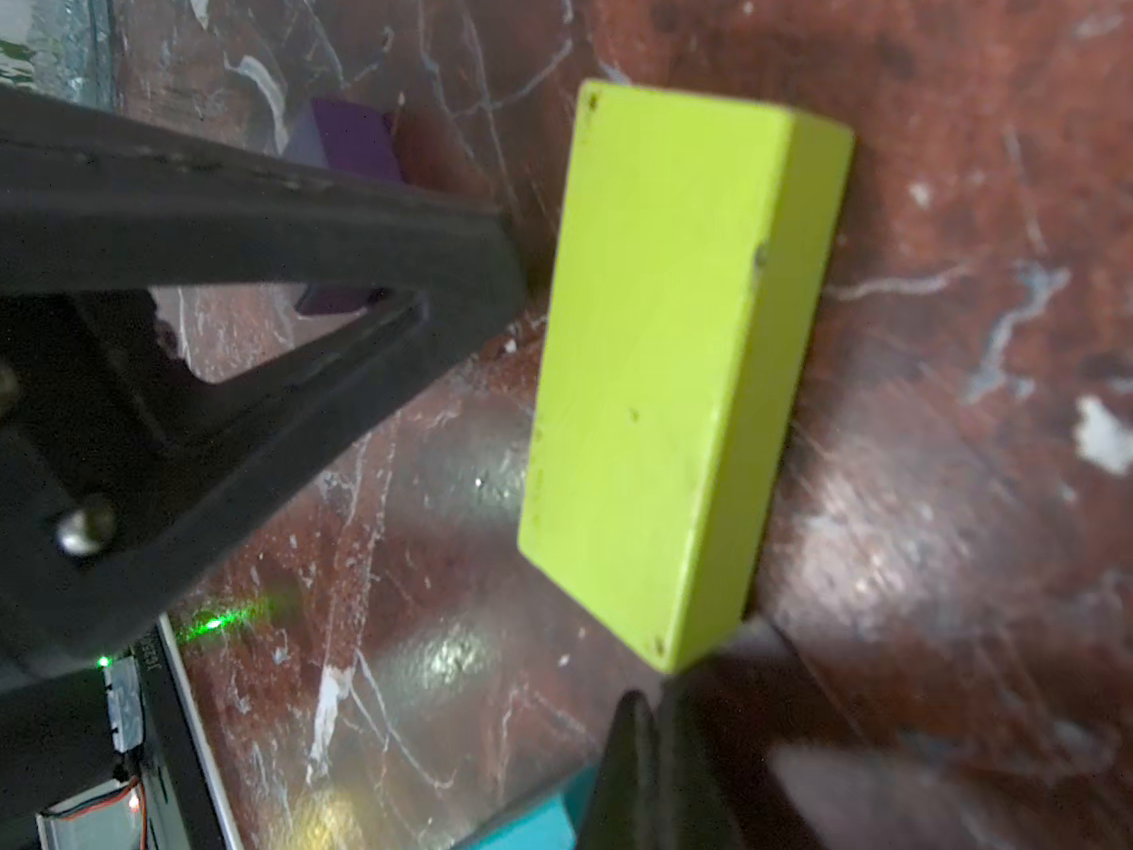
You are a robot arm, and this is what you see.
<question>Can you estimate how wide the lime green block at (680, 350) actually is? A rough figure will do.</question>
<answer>3 cm.</answer>
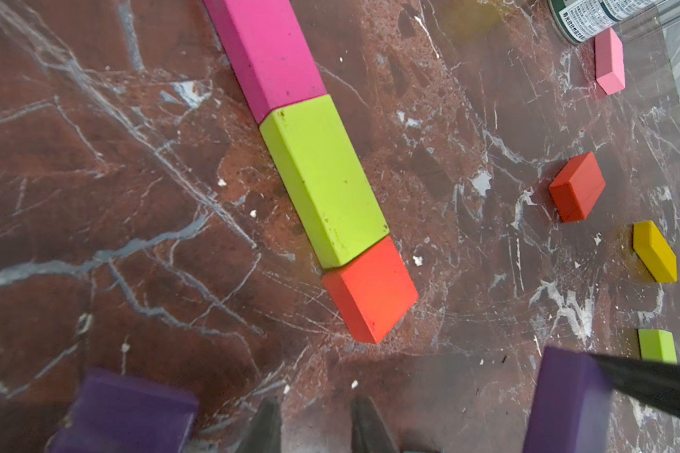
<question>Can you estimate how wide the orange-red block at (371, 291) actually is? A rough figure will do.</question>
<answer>3 cm.</answer>
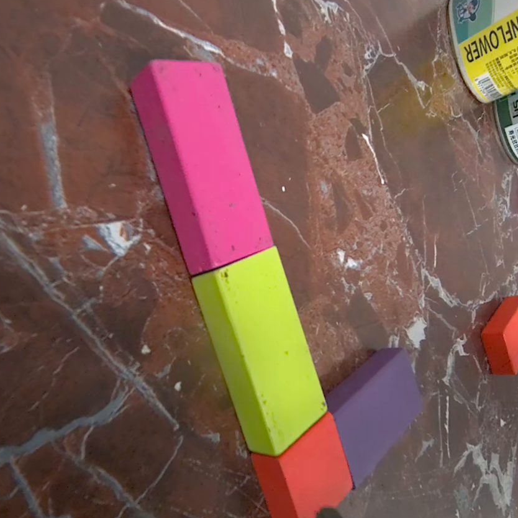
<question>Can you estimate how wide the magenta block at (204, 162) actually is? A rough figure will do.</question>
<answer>3 cm.</answer>
